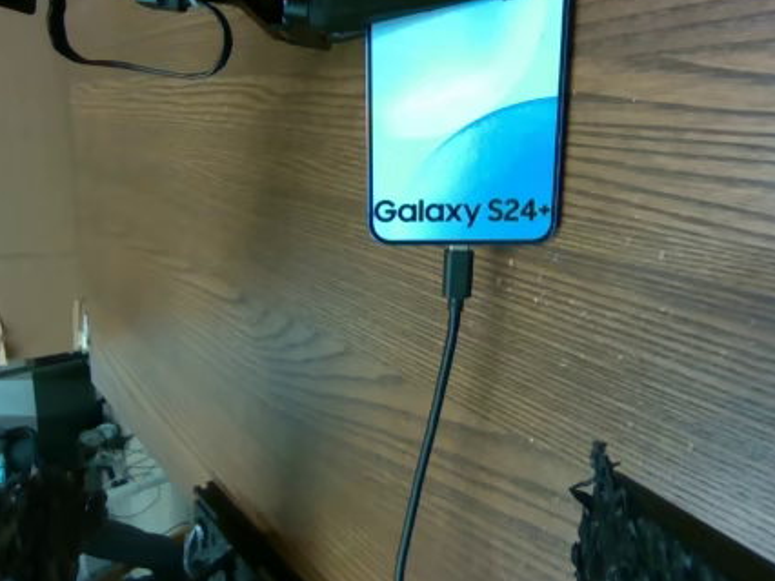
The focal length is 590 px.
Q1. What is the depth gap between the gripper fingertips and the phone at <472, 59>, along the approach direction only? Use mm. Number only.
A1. 186

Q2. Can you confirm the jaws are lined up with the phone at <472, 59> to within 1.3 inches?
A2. No.

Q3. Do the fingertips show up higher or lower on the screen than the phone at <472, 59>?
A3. Lower.

